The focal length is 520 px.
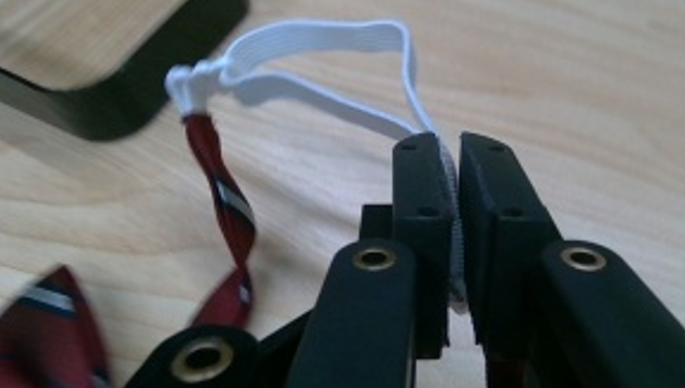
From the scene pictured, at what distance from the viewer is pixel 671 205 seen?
0.168 metres

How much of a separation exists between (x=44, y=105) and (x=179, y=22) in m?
0.054

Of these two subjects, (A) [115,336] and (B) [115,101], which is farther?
(B) [115,101]

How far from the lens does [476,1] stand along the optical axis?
0.740 ft

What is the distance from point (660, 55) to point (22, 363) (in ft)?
0.823

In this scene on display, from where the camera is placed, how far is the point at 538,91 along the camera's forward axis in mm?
197

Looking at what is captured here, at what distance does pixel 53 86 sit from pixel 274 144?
0.090 meters

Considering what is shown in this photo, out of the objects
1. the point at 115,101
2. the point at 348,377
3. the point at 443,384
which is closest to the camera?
the point at 348,377

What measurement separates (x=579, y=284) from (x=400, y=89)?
15.1 cm

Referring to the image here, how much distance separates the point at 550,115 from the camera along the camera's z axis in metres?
0.191

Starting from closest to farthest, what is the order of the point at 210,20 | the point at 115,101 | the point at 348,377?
the point at 348,377
the point at 115,101
the point at 210,20

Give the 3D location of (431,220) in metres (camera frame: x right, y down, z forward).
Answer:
(0.014, 0.004, 0.078)

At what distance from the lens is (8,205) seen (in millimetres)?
192

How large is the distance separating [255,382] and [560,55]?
19.4cm

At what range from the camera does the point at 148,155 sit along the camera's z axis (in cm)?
19.8

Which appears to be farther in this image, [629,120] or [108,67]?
[108,67]

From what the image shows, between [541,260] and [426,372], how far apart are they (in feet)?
0.303

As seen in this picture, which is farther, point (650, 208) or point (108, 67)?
point (108, 67)

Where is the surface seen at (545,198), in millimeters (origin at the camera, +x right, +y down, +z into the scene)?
(71, 2, 175)

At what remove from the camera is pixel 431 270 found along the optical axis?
0.258ft

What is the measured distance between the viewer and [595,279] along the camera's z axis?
2.50 inches

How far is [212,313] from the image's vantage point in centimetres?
16.2

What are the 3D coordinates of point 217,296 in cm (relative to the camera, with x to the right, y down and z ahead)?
(-3.7, 3.1, 16.6)
